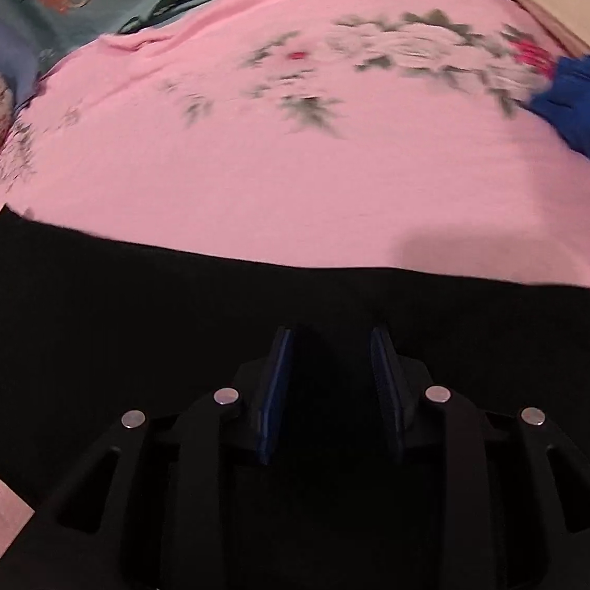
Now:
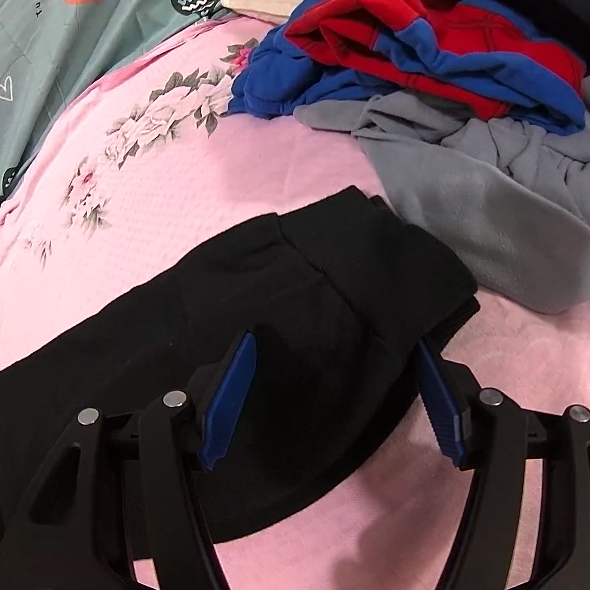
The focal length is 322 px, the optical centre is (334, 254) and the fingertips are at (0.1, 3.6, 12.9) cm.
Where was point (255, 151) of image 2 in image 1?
[566, 181]
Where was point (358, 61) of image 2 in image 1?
out of view
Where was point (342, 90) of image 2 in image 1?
out of view
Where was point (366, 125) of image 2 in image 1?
out of view
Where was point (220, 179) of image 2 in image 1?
[529, 187]
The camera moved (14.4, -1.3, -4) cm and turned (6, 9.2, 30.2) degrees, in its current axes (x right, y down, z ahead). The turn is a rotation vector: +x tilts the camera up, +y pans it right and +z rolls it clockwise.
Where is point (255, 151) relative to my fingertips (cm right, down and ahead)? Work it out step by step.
In image 1: (566, 181)
Lens distortion: too large to triangulate
Depth ≈ 23.3 cm
Right of the camera ≈ -6.1 cm
Down from the camera ≈ -7.9 cm
From the fingertips = (right, down, depth) - fingertips = (-6.1, -7.9, 23.3) - (0.1, 3.6, 12.9) = (-6.2, -11.5, 10.4) cm
Between the fingers? no
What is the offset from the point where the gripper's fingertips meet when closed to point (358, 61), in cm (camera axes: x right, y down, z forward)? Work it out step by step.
In image 1: out of view, so can't triangulate
Depth ≈ 15.4 cm
Right of the camera ≈ 1.3 cm
Down from the camera ≈ -10.6 cm
From the fingertips = (right, down, depth) - fingertips = (1.3, -10.6, 15.4) - (0.1, 3.6, 12.9) = (1.2, -14.2, 2.5) cm
Between the fingers? no
